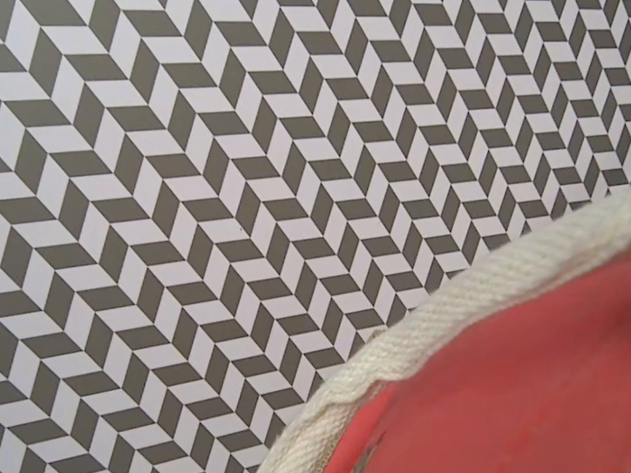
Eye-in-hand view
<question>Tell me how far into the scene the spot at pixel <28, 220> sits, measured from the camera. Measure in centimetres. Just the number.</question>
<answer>40.6</answer>
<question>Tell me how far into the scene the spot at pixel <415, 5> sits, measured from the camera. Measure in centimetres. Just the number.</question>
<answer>49.0</answer>
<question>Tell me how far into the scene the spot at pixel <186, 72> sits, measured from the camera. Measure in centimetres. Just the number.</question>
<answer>43.1</answer>
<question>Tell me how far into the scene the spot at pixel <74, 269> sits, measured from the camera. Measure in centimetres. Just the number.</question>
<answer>42.1</answer>
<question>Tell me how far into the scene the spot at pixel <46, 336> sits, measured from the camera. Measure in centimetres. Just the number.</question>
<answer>42.1</answer>
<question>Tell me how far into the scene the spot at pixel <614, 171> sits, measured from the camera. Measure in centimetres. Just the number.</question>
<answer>59.8</answer>
